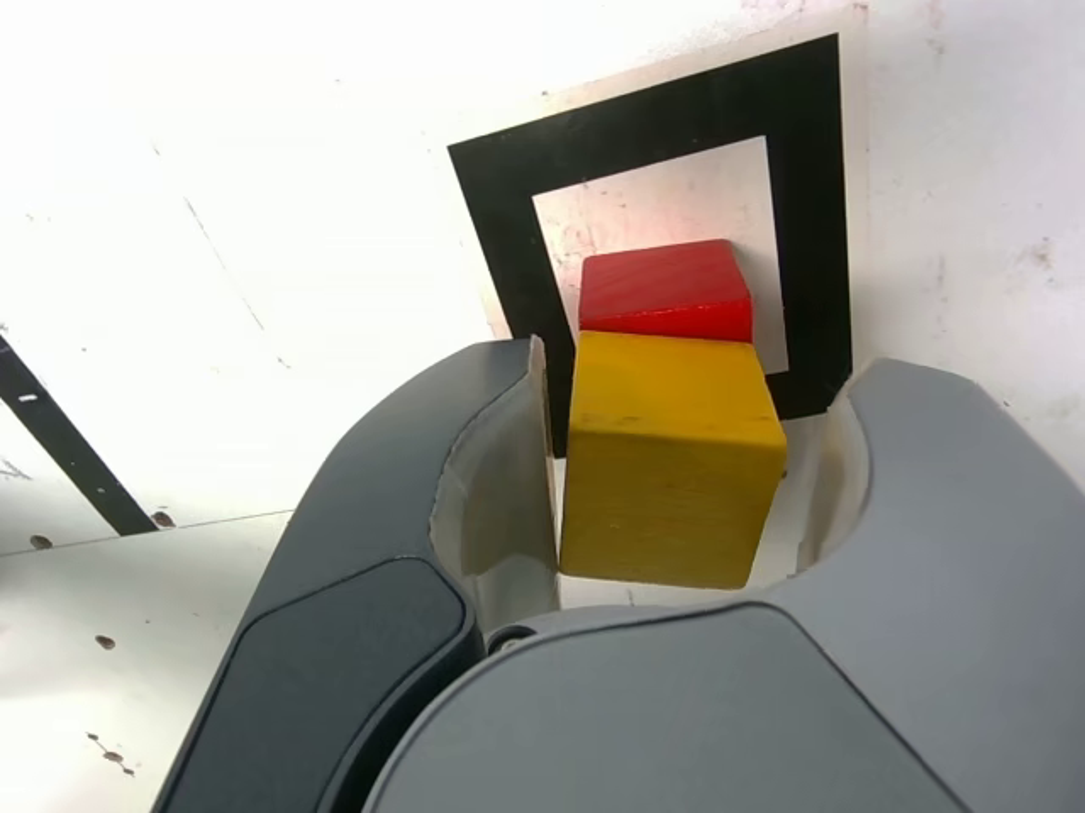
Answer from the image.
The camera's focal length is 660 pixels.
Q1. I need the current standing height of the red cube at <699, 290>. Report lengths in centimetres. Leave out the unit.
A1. 4.2

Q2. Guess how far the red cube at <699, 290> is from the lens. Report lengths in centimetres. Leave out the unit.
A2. 15.5

